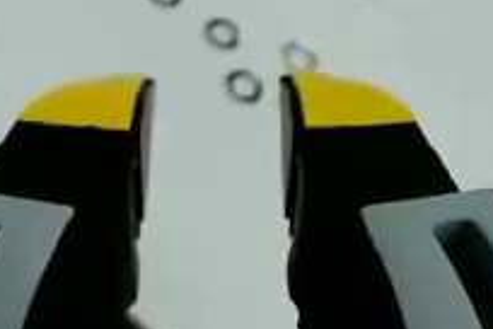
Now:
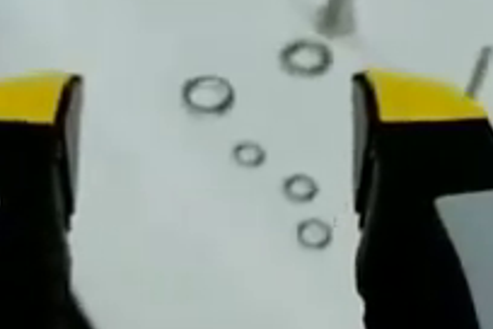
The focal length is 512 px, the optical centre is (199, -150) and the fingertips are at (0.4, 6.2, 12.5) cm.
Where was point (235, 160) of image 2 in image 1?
out of view
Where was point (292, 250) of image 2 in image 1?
[222, 104]
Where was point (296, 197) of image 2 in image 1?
[218, 43]
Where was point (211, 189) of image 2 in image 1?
[126, 28]
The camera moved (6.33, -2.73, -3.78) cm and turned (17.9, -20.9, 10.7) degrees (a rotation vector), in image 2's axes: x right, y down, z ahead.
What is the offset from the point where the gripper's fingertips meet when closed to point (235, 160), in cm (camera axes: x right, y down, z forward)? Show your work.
Same point in image 1: out of view, so can't triangulate
Depth by eye ≈ 24.6 cm
Right of the camera ≈ 2.0 cm
Down from the camera ≈ 17.2 cm
Offset = (right, down, depth) − fingertips = (2.0, 17.2, 24.6) − (0.4, 6.2, 12.5) = (1.6, 11.0, 12.1) cm
If I closed now, would that point be between the fingertips? no
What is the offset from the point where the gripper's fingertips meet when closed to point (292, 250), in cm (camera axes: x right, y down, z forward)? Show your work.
Same point in image 1: (222, 104)
Lens distortion: noticeable, but triangulation still works here
Without the rotation = (222, 104) rotated by (-17.9, 20.9, -10.7) degrees = (546, 370)
Parallax in x = 546 − 292 = 254 px
Pixels from centre = 546 − 199 = 347 px
Depth = (focal length × move right − pixels from centre × move ahead) / parallax = (512 × 6.33 − 347 × (-3.78)) / 254 = (3240.96 − (-1311.66)) / 254 = 4552.62 / 254 = 17.9 cm
Right of the camera ≈ 4.3 cm
Down from the camera ≈ 18.3 cm
Offset = (right, down, depth) − fingertips = (4.3, 18.3, 17.9) − (0.4, 6.2, 12.5) = (3.9, 12.1, 5.4) cm
If I closed now, would that point be between the fingertips? no
